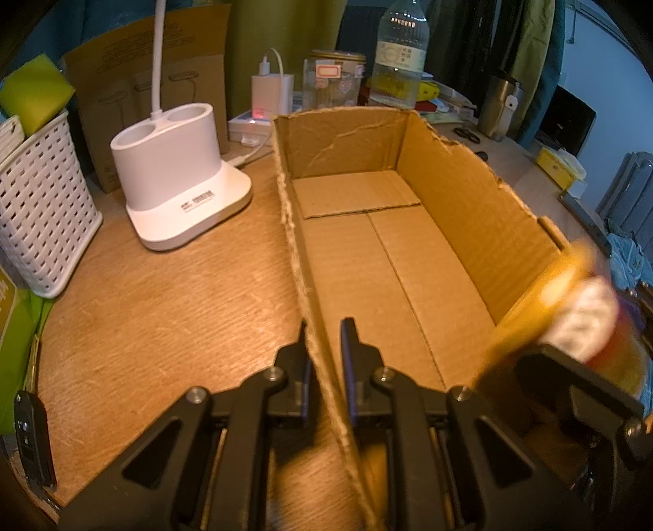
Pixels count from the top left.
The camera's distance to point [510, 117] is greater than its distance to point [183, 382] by 24.7 centimetres.
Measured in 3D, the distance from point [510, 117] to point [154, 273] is 63.5 centimetres.
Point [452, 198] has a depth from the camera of 16.3 centimetres.
